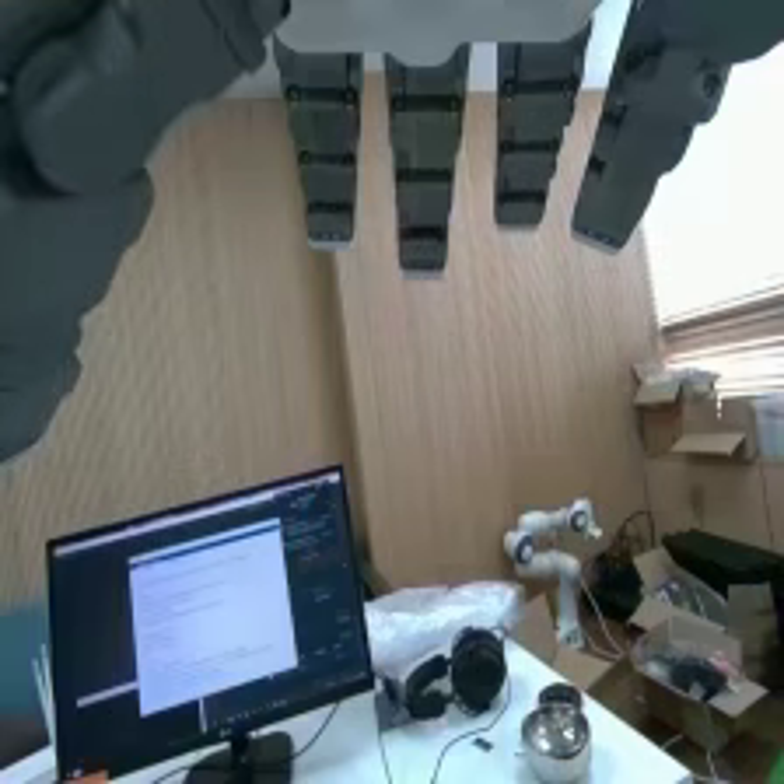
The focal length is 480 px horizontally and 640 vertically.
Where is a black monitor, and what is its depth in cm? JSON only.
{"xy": [225, 617], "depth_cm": 88.3}
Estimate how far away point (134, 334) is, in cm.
241.9
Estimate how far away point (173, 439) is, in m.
2.45
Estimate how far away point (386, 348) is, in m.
2.65
